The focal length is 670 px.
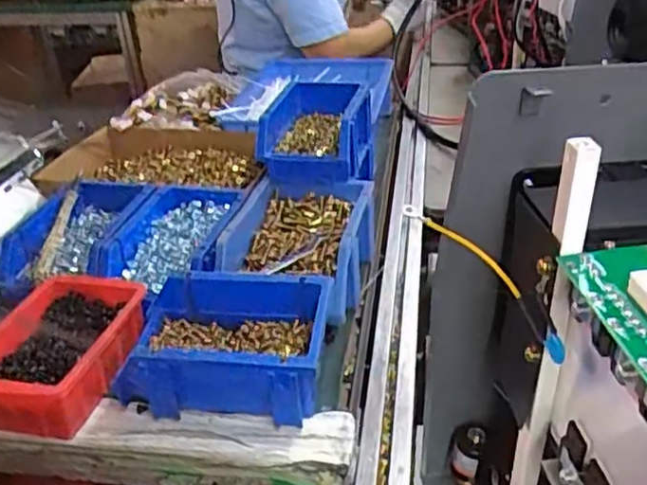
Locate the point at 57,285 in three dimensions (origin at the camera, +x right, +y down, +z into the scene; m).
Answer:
(-0.240, 0.039, 0.609)

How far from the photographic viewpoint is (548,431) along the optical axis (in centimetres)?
36.0

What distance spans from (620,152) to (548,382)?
133 mm

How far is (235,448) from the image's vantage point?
49.4 cm

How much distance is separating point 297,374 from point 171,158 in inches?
18.20

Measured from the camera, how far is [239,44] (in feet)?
4.56

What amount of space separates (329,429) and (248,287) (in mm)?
133

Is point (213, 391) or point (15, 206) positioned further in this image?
point (15, 206)

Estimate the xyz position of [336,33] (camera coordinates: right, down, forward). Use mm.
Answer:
(24, -390, 1243)

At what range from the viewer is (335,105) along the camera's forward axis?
2.576 ft

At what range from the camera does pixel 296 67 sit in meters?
1.07

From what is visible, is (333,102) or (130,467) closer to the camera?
(130,467)

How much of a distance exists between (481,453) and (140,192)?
447 millimetres

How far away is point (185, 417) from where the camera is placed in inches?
20.76

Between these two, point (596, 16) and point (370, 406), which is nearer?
point (370, 406)

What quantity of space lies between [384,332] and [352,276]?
0.269 feet

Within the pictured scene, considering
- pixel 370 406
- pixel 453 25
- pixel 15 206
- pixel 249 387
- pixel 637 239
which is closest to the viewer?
pixel 637 239

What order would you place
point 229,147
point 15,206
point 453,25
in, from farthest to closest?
point 453,25 > point 229,147 > point 15,206

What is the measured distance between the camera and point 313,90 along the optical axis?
2.606 feet

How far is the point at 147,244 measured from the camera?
0.67m

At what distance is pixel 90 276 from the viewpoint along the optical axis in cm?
61.5

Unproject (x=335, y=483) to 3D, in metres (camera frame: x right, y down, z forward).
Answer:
(0.008, 0.170, 0.477)

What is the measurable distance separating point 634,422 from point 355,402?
213mm
